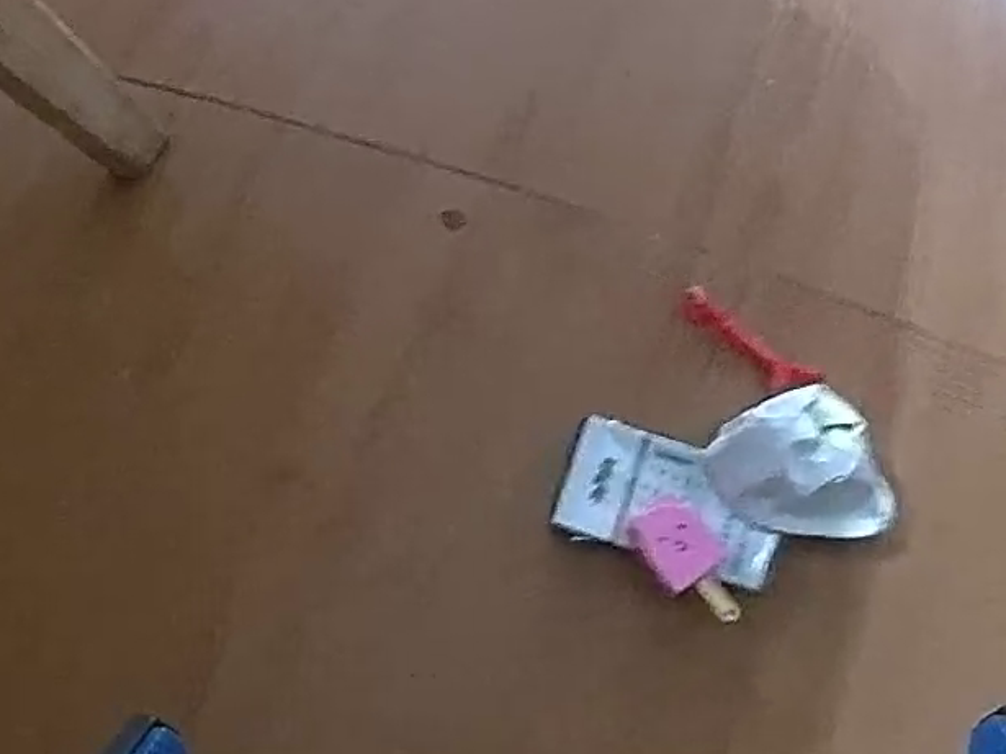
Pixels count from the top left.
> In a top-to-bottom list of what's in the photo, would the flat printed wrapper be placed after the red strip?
yes
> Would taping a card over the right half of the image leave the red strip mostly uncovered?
no
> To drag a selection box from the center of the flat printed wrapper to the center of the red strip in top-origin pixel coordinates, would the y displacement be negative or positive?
negative
